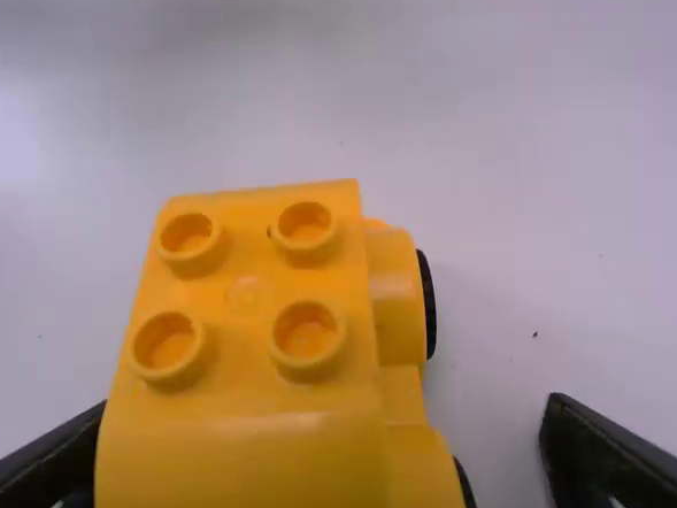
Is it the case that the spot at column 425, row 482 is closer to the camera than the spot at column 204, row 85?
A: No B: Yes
B

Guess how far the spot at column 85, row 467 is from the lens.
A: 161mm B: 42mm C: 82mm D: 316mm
C

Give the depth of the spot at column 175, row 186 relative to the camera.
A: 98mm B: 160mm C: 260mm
B

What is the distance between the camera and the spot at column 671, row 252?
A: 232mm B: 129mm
B

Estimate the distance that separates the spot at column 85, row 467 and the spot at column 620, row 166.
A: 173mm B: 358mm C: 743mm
A

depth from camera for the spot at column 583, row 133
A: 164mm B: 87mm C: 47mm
A

